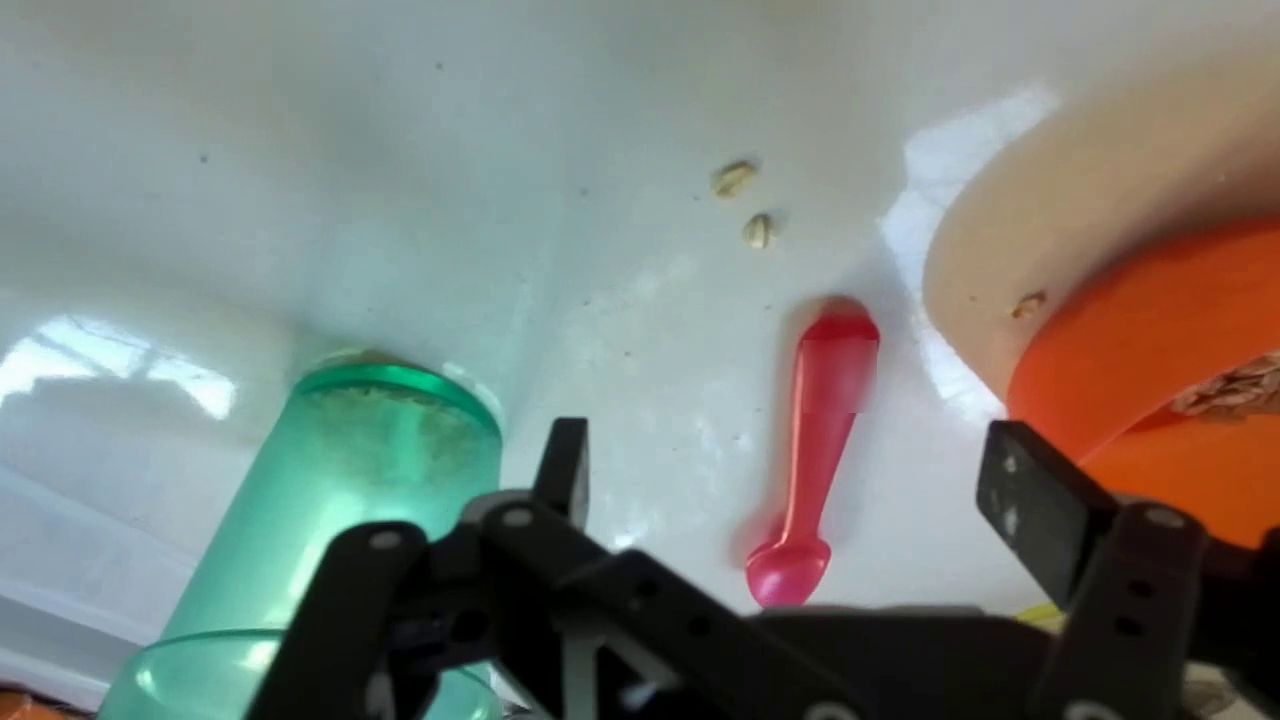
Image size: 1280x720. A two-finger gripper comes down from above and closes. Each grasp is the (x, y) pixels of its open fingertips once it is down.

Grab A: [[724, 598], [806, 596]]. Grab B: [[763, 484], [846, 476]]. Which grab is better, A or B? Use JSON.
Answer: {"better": "B", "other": "misses"}

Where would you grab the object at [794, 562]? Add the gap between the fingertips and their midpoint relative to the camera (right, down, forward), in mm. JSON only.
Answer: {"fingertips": [[752, 474], [855, 473]], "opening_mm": 35, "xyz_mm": [54, 38, 247]}

